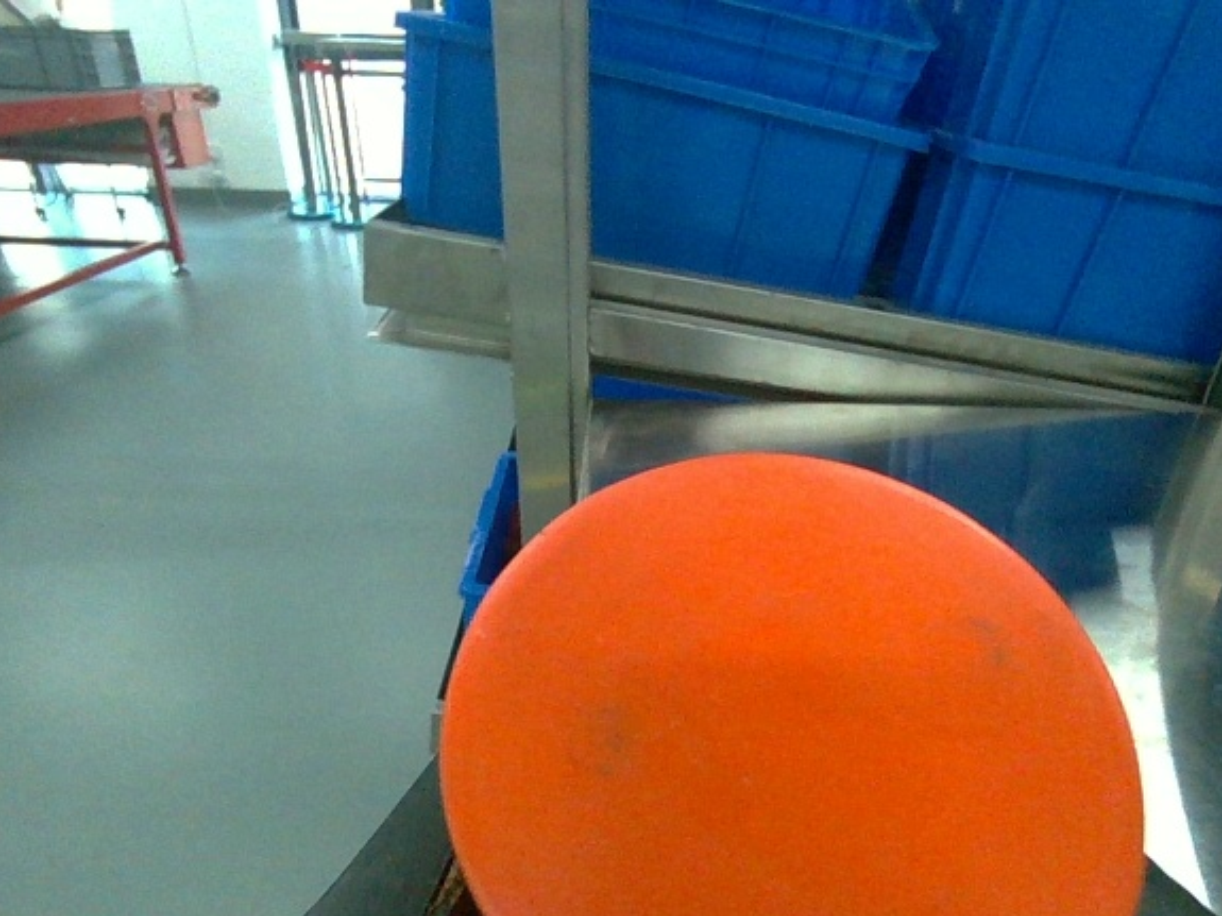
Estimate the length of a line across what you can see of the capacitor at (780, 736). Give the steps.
True size ≈ 5.3 cm
Endpoints: (440, 736), (1131, 736)
Apparent size = 1131 - 440 = 691 px
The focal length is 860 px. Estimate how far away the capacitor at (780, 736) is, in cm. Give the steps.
Depth = focal length × true size / apparent size = 860 × 5.3 / 691 = 6.6 cm
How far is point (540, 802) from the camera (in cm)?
6.2
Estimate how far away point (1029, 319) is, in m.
0.79
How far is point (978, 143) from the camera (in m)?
0.70
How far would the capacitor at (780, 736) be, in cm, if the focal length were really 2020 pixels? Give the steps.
Depth = focal length × true size / apparent size = 2020 × 5.3 / 691 = 15.5 cm
